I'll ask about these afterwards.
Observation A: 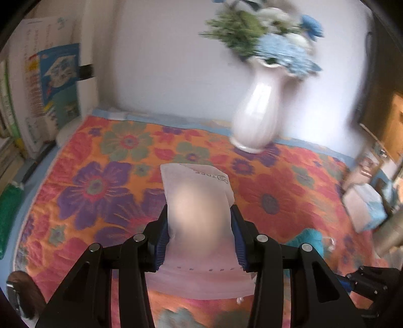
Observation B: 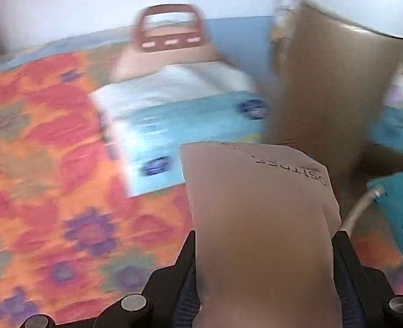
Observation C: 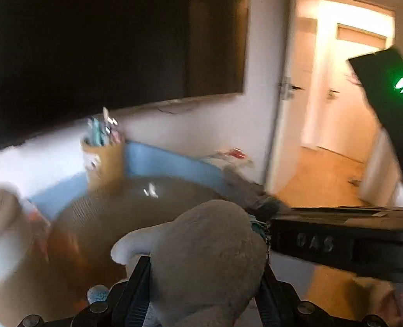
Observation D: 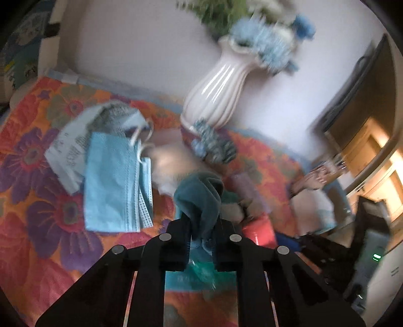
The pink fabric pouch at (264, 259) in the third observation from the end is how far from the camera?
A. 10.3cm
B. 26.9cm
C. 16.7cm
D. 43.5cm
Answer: A. 10.3cm
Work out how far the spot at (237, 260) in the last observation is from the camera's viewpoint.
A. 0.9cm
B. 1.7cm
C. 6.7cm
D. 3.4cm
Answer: C. 6.7cm
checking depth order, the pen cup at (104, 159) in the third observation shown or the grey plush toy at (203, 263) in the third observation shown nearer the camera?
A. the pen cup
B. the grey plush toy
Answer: B. the grey plush toy
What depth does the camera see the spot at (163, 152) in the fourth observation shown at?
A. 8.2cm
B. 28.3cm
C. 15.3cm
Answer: C. 15.3cm
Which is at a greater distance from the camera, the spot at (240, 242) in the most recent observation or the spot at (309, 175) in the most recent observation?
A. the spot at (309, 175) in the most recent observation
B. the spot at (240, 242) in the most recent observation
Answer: A. the spot at (309, 175) in the most recent observation
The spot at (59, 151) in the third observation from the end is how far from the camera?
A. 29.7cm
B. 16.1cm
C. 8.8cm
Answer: A. 29.7cm
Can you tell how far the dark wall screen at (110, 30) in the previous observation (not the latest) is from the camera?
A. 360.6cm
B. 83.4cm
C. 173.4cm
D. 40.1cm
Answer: D. 40.1cm
